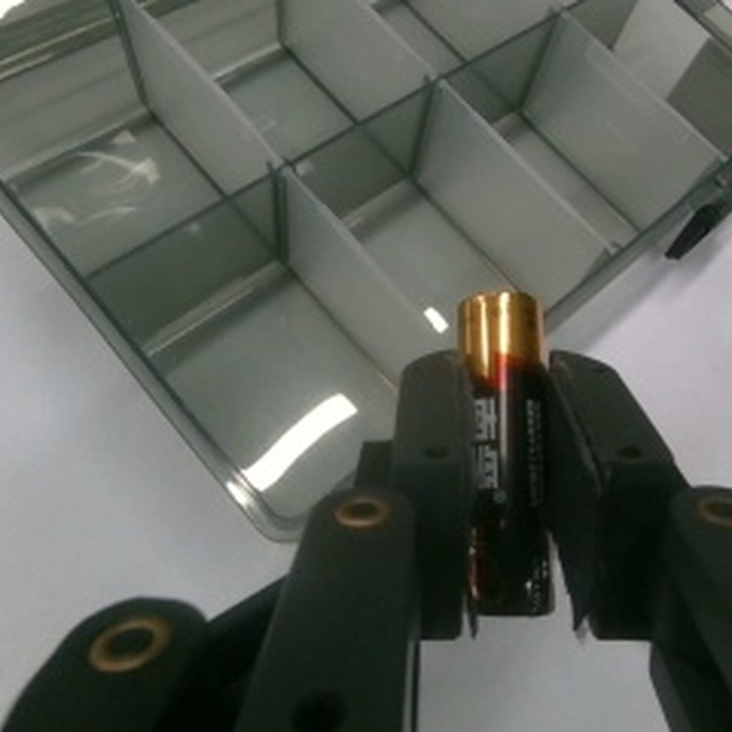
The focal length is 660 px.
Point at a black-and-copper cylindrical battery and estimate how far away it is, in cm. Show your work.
Location: (498, 315)
Edges: (498, 293), (513, 613)
Span in pixels = √((513 - 498)² + (613 - 293)²) = 320 px
Actual span ≈ 4.4 cm
Depth = focal length · actual span / span in pixels = 660 · 4.4 / 320 = 9.1 cm
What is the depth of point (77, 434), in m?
0.158
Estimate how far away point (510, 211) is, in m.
0.177
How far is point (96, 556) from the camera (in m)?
0.150
